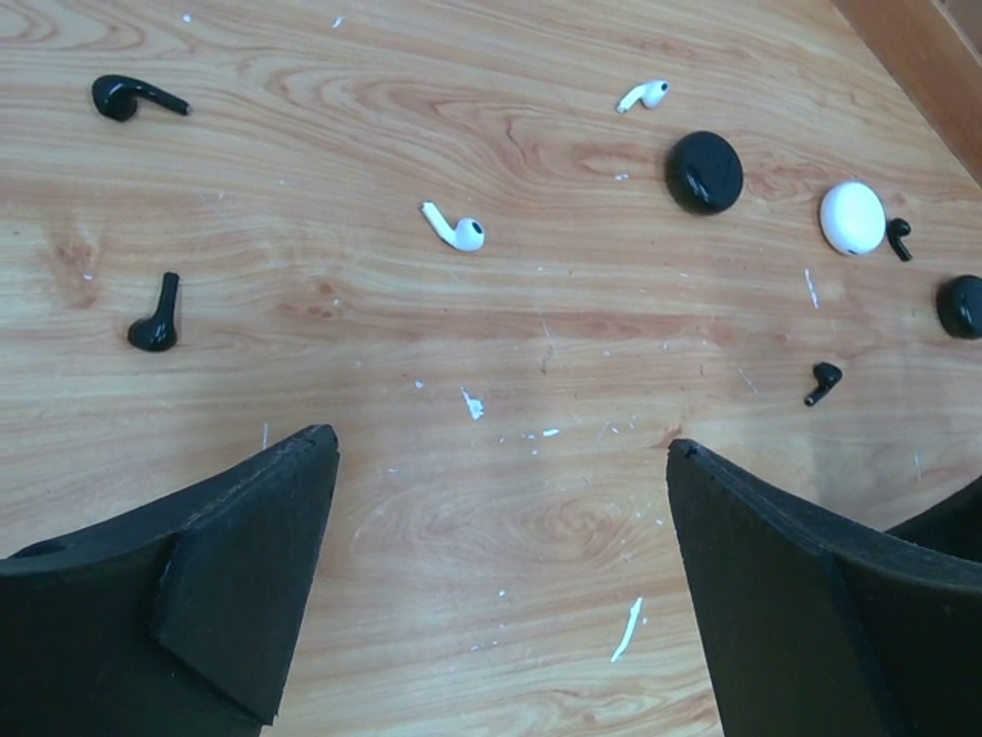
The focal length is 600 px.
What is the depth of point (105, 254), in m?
0.23
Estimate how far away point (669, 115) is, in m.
0.36
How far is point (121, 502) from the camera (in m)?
0.22
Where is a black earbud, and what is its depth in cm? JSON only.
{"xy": [114, 91], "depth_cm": 22.7}
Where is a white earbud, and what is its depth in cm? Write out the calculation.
Position in the image: (465, 237)
Endpoints: (427, 218), (483, 241)
Size in pixels = √((483 - 427)² + (241 - 218)²) = 61 px
Physical size ≈ 2.8 cm
Depth = focal length · physical size / size in pixels = 600 · 2.8 / 61 = 27.5 cm
